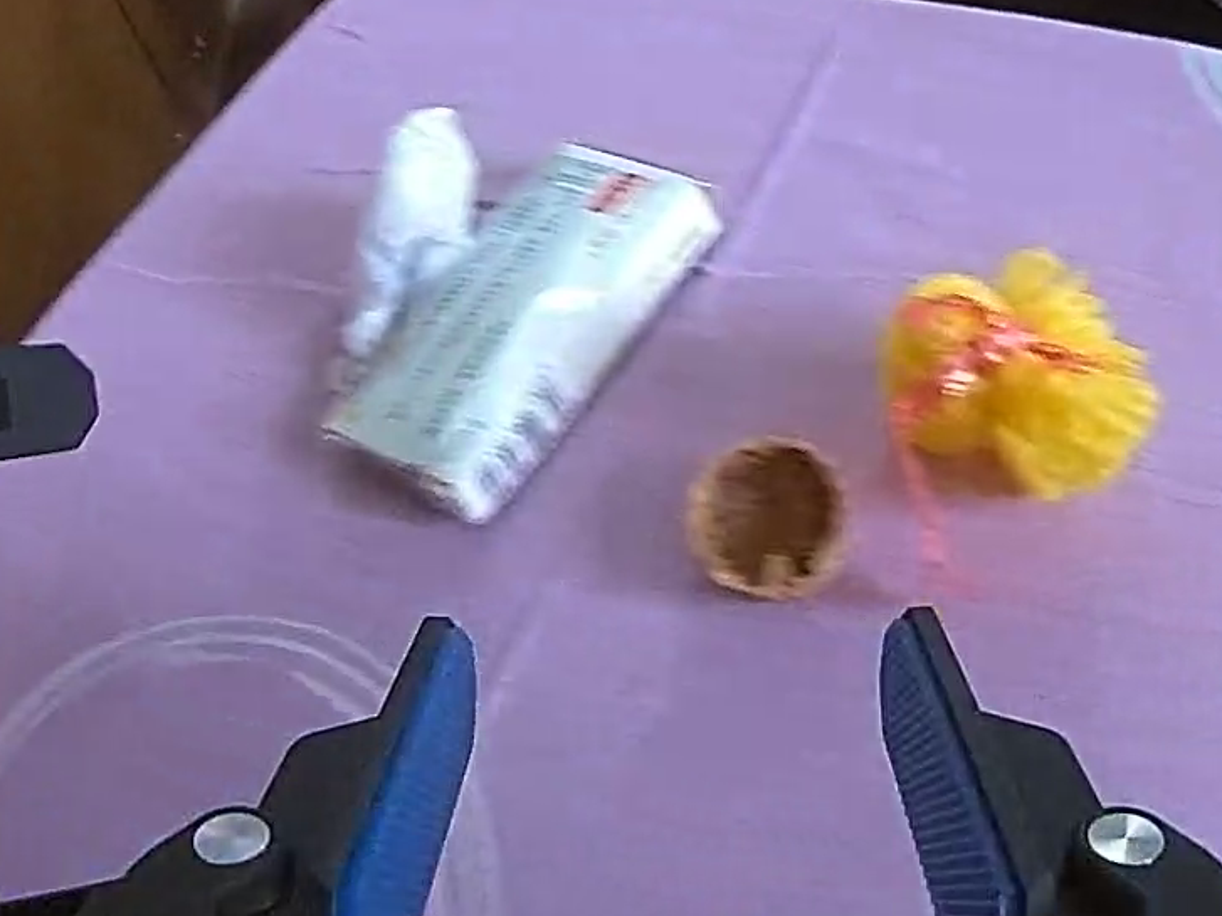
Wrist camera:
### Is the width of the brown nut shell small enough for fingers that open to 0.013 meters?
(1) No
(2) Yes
1

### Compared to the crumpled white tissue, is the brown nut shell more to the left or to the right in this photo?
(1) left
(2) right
2

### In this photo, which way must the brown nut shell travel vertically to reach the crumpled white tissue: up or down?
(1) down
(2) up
2

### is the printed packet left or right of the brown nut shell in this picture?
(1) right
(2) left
2

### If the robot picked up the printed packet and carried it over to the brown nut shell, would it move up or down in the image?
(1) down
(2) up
1

